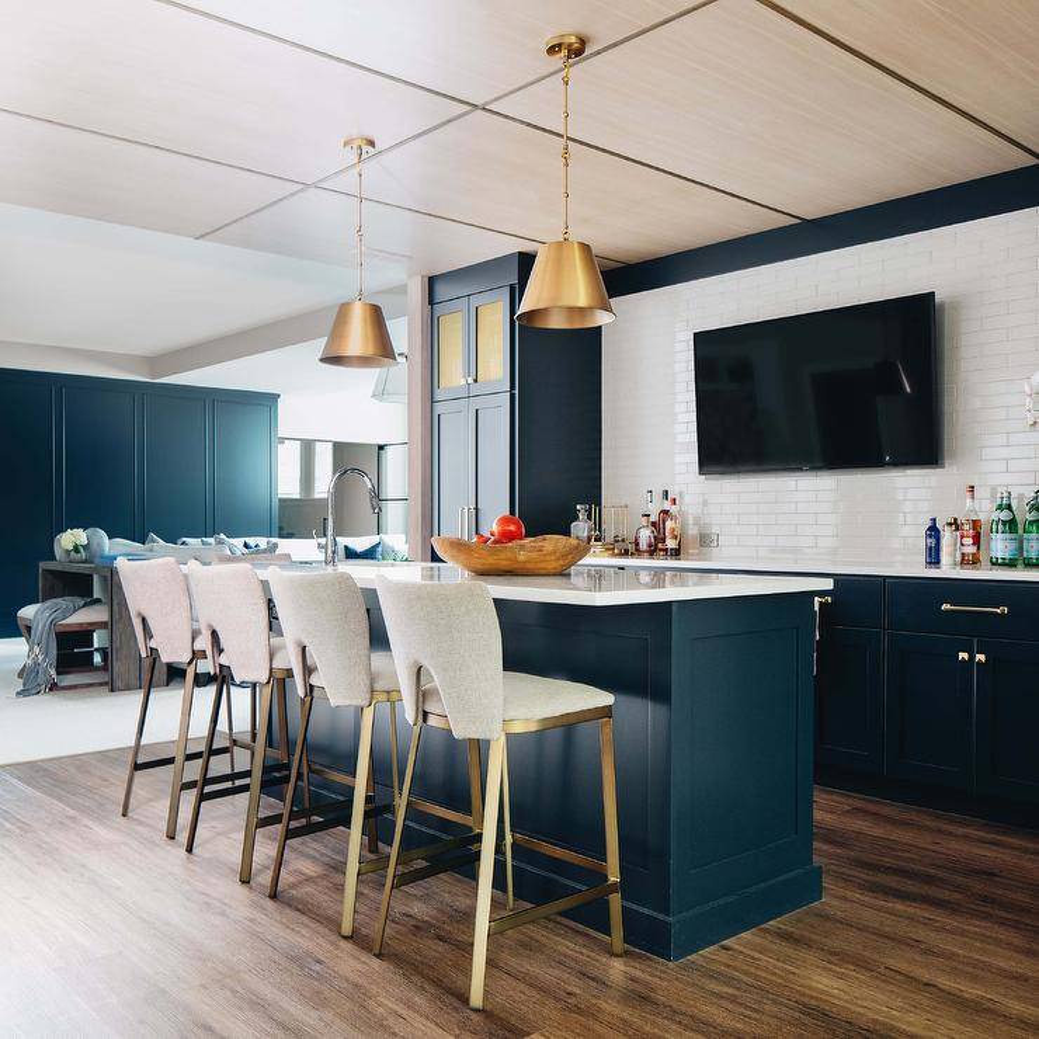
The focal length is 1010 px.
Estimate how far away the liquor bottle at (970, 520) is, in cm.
420.7
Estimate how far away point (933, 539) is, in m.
4.33
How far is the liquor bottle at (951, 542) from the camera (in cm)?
429.3
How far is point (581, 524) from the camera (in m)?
5.08
